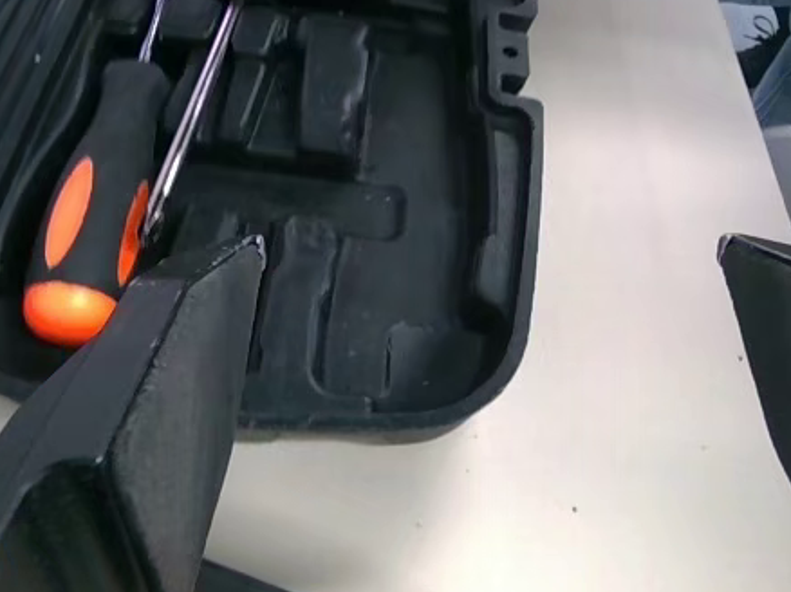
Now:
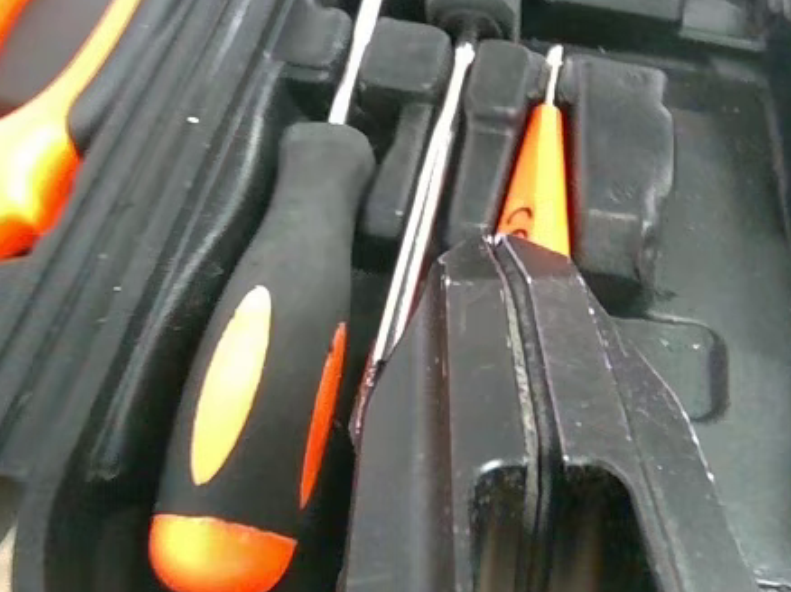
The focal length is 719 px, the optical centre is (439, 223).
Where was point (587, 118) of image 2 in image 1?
[311, 55]
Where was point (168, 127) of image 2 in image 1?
[19, 63]
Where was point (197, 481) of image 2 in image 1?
[50, 266]
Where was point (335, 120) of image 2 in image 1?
[142, 59]
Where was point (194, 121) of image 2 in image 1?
[38, 59]
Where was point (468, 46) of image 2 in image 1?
[236, 10]
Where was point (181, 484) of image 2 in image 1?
[40, 270]
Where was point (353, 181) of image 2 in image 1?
[153, 97]
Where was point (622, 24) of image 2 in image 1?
out of view
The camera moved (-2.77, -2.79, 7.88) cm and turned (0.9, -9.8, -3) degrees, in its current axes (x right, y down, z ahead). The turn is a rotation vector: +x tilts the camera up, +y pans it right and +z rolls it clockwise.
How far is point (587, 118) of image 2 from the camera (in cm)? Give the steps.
Same point in image 1: (311, 55)
Lens distortion: small
Without the rotation = (311, 55) rotated by (-0.9, 9.8, 3) degrees = (444, 66)
Shift in x = 444 - 587 = -143 px
Pixels from centre = 444 - 439 = 5 px
Depth = (focal length * move right - pixels from centre * move ahead) / shift = (719 * (-2.77) - 5 * 7.88) / (-143) = (-1991.63 - 39.4) / (-143) = -2031.03 / (-143) = 14.2 cm
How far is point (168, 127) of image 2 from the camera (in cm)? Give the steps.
Same point in image 1: (19, 63)
Lens distortion: small
Without the rotation = (19, 63) rotated by (-0.9, 9.8, 3) degrees = (179, 70)
Shift in y = 70 - 127 = -57 px
Pixels from centre = 70 - 223 = -153 px
Depth = (focal length * move down - pixels from centre * move ahead) / shift = (719 * (-2.79) - (-153) * 7.88) / (-57) = (-2006.01 - (-1205.64)) / (-57) = -800.37 / (-57) = 14.0 cm
